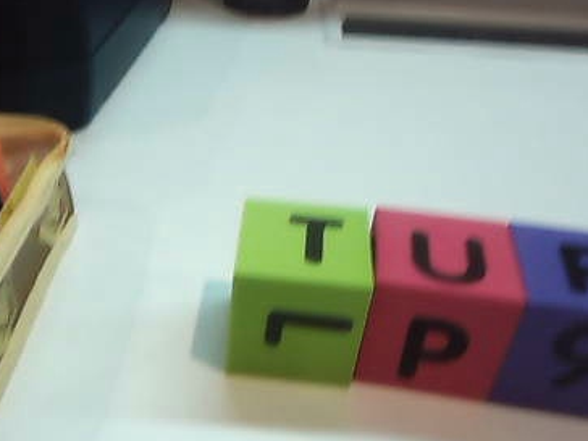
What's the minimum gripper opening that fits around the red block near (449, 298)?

about 4.9 centimetres

